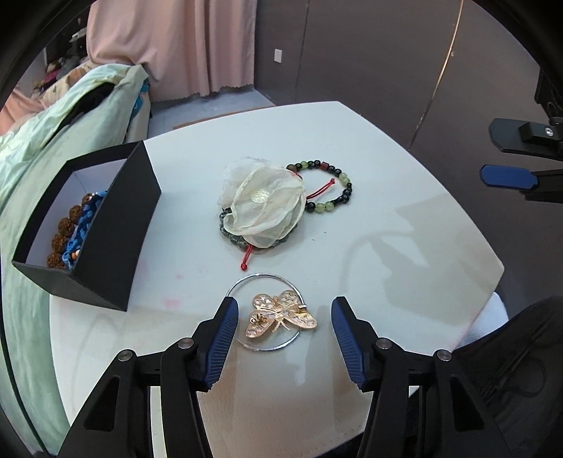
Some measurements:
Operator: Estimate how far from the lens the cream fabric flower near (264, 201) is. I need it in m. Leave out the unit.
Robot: 0.152
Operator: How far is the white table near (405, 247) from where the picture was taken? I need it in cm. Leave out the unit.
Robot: 15.9
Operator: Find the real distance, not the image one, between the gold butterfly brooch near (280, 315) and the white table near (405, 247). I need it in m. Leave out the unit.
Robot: 0.115
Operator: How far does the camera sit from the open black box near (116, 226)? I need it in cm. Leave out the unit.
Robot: 10.8
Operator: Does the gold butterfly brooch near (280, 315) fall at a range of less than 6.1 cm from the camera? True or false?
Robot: False.
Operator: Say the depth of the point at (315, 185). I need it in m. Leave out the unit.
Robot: 0.190
